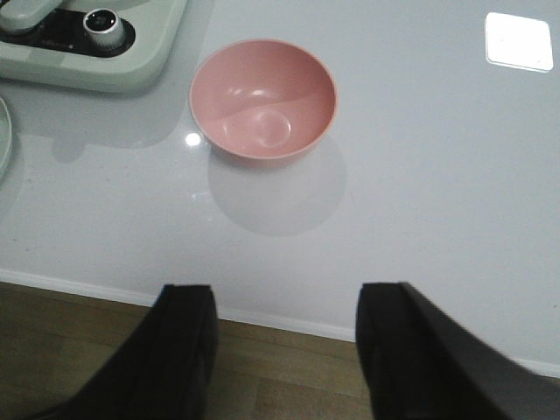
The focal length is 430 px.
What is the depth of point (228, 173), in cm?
42.4
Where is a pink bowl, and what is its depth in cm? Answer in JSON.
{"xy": [263, 95], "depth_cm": 44.5}
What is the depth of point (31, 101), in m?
0.444
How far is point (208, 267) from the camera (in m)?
0.384
